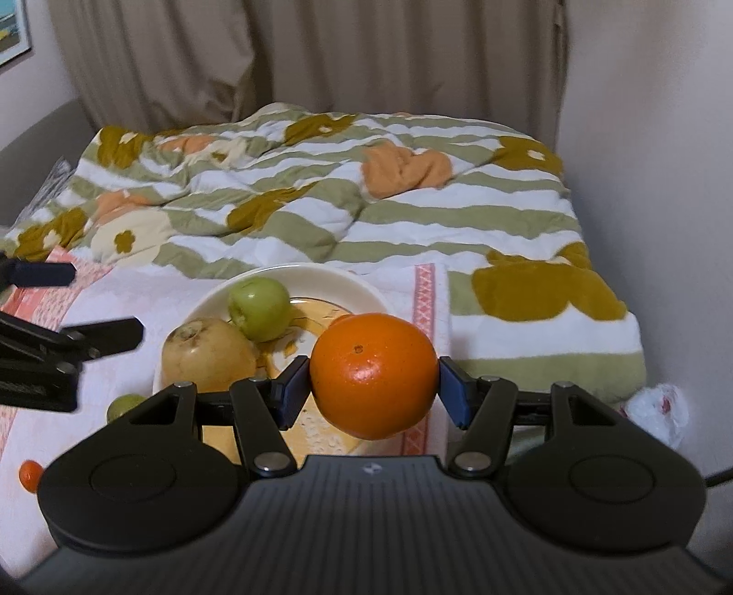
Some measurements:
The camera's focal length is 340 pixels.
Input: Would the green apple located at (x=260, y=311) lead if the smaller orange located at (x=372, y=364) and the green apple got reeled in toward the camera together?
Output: No
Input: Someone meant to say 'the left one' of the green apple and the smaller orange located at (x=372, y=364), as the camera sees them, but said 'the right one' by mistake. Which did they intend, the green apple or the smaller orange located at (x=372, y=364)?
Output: The green apple
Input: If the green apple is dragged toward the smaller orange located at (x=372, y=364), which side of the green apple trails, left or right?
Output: Left
